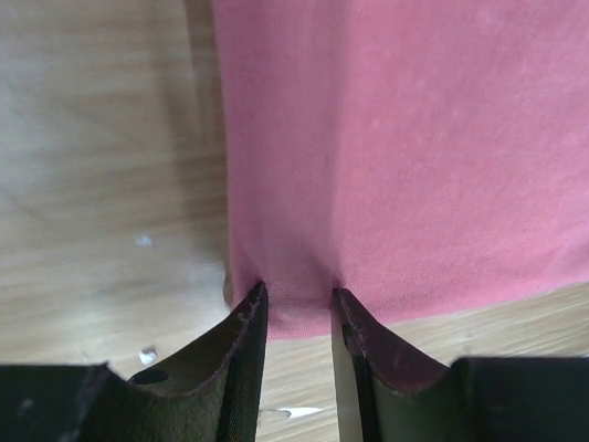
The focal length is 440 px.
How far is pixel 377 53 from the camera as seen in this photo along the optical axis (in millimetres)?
113

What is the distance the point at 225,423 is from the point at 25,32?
3.30 inches

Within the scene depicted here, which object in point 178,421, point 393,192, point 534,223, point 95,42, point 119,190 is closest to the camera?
point 178,421

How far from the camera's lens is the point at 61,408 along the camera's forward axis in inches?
1.25

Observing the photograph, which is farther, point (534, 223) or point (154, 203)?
point (534, 223)

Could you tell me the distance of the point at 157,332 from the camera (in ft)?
0.492

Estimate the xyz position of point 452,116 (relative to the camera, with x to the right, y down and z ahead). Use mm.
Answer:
(48, -32, 131)

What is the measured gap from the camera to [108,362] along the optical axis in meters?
0.152

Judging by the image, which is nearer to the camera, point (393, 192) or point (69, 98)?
point (69, 98)

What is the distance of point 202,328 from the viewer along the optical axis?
156mm

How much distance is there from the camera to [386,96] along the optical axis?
0.121 meters

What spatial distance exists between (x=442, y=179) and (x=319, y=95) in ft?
0.179

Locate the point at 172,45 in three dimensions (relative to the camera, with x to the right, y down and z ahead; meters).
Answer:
(-0.027, -0.038, 0.098)

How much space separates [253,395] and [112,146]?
7.0 centimetres

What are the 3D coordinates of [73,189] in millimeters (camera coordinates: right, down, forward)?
(-55, -8, 111)

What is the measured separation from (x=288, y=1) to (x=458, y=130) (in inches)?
2.59

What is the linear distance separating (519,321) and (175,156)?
0.204 meters

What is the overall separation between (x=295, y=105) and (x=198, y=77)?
26mm

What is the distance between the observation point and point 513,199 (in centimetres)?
15.8

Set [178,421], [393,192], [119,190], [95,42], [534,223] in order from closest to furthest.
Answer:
[178,421] → [95,42] → [119,190] → [393,192] → [534,223]

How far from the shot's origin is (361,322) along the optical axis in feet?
0.343

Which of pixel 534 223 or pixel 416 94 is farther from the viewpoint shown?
pixel 534 223

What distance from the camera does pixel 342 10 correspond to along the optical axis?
10.4 centimetres
